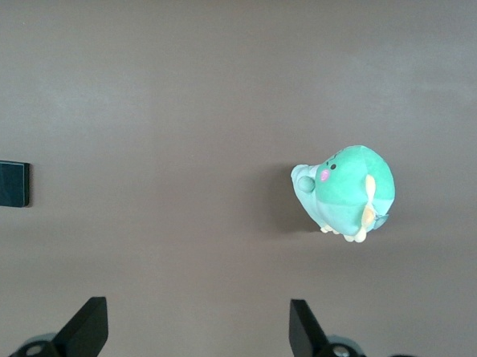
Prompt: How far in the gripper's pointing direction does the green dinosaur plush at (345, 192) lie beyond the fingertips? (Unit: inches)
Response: Estimated 9.7 in.

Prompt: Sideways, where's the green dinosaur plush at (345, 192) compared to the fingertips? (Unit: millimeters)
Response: Something like 175 mm right.

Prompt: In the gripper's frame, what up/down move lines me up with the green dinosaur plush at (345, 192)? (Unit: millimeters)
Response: Shift 33 mm up.

